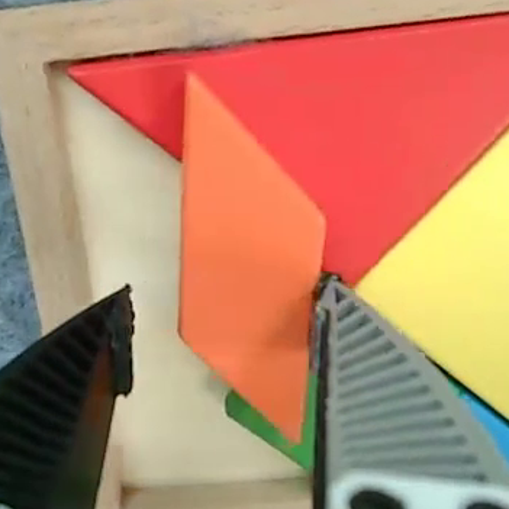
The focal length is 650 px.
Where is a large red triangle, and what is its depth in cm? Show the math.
Location: (403, 113)
Endpoints: (342, 33), (370, 267)
Apparent span = √((370 - 342)² + (267 - 33)²) = 236 px
Physical span ≈ 4.4 cm
Depth = focal length · physical span / apparent span = 650 · 4.4 / 236 = 12.1 cm
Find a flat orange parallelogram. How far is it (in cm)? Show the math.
Location: (250, 242)
Endpoints: (180, 256), (322, 259)
Apparent span = √((322 - 180)² + (259 - 256)²) = 142 px
Physical span ≈ 2.7 cm
Depth = focal length · physical span / apparent span = 650 · 2.7 / 142 = 12.4 cm
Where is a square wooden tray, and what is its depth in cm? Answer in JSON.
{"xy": [18, 155], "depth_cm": 12.3}
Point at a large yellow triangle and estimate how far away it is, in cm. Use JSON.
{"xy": [502, 270], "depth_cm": 12.7}
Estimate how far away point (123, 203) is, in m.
0.13
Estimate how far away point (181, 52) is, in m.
0.12
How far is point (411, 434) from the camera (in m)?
0.09
